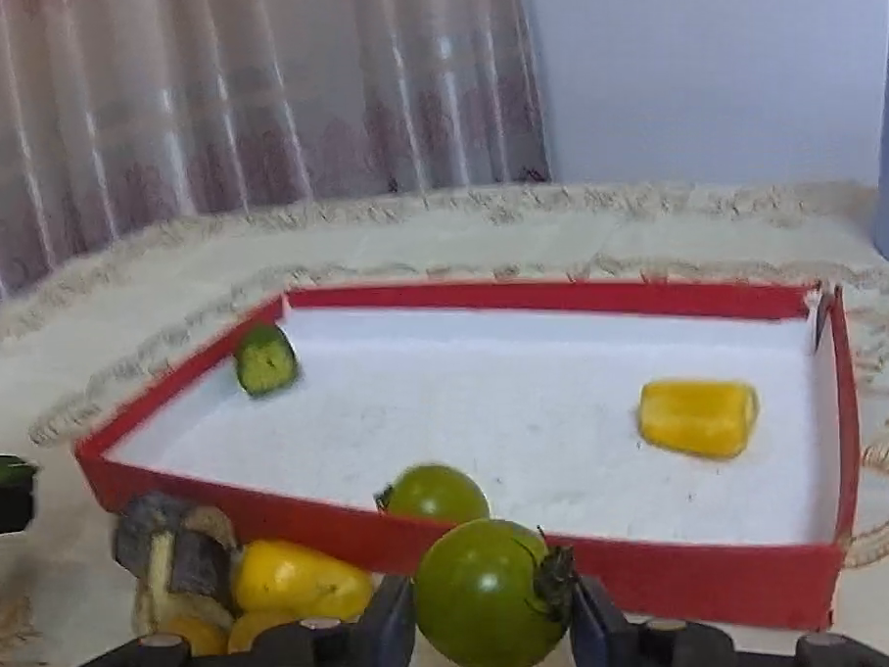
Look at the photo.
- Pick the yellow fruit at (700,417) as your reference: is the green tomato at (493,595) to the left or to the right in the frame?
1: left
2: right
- 1
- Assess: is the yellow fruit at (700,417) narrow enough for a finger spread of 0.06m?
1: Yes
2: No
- 1
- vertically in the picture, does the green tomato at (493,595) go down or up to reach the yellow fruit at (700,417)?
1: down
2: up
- 2
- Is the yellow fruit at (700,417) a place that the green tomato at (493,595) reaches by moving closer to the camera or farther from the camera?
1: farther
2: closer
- 1
